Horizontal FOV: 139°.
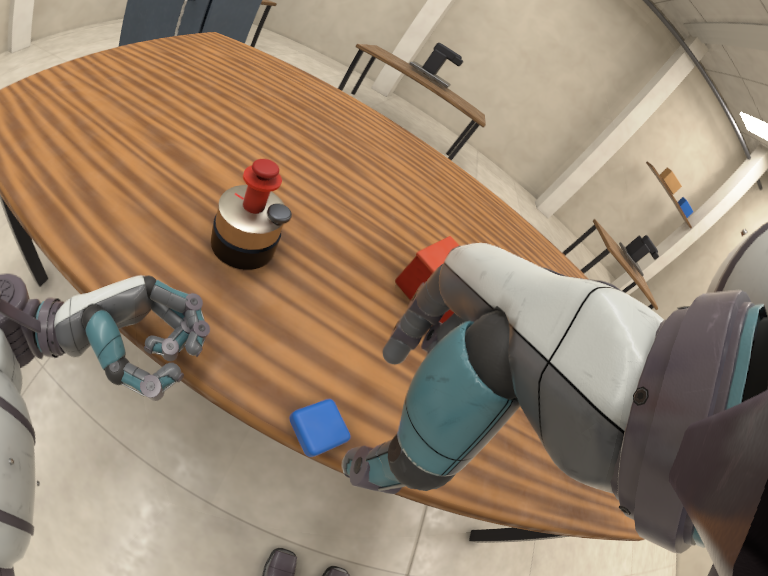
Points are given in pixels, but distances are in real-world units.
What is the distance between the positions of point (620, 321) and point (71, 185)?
682 millimetres

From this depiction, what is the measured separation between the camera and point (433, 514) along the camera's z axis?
3.660ft

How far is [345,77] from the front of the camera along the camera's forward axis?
2.902m

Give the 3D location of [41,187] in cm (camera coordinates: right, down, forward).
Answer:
(-59.2, -17.4, 29.6)

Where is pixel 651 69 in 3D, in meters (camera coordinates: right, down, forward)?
(4.179, -3.413, 2.832)

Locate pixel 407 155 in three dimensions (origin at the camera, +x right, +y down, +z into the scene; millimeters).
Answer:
(80, -448, 1010)

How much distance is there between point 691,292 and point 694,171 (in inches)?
86.48

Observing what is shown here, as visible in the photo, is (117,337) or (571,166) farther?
(571,166)

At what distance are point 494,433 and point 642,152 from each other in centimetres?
612.4

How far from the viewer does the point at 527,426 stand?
55.8 cm

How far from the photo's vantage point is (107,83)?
1.632ft

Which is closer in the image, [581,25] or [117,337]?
[117,337]

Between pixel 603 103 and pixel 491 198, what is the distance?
4.601m

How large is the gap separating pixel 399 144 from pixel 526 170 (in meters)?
4.638

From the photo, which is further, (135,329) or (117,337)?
(135,329)

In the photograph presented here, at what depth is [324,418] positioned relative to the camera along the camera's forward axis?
1.163 ft

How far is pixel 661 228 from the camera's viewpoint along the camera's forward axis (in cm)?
439.1

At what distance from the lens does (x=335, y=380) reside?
16.74 inches

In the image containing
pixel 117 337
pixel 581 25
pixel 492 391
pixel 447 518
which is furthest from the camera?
pixel 581 25

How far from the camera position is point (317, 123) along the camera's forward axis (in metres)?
0.842

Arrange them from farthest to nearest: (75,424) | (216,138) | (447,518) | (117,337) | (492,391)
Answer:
(447,518) → (75,424) → (216,138) → (117,337) → (492,391)

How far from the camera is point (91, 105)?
1.430ft

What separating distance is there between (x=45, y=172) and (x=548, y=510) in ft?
3.751
